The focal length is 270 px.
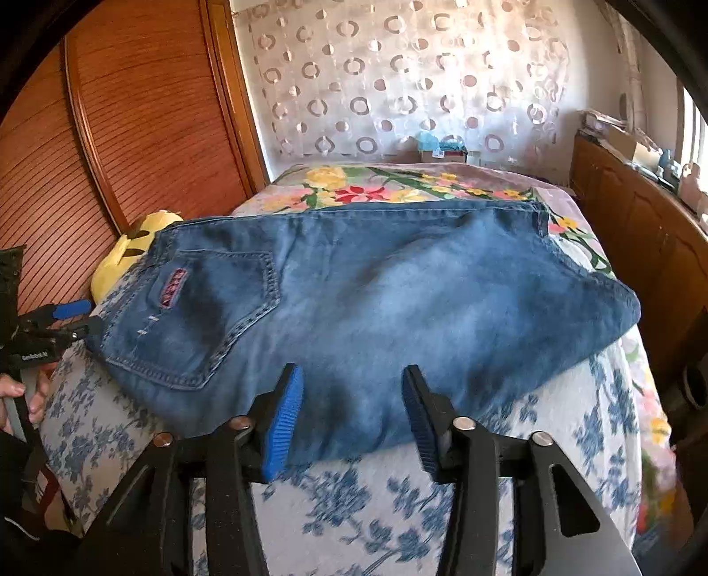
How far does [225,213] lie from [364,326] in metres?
1.185

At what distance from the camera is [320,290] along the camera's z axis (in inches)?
8.06

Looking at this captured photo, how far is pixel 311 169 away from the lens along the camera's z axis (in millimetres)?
1195

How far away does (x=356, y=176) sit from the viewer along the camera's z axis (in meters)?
1.103

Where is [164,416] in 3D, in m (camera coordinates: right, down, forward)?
(-0.136, 0.082, 0.153)

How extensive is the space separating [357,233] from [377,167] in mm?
1049

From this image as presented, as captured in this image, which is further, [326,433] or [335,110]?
[335,110]

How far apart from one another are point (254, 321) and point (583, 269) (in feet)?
0.973

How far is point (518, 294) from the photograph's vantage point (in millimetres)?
181

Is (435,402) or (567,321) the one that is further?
(567,321)

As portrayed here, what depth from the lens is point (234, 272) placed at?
0.778ft

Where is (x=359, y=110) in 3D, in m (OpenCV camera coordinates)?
(0.053, -1.348, 1.569)

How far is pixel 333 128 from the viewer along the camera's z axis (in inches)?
67.36

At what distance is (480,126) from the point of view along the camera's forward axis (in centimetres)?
139.6

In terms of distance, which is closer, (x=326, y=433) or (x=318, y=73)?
(x=326, y=433)

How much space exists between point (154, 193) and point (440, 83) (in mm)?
1743

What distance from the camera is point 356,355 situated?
15.9 centimetres

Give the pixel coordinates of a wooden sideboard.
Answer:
(642, 231)
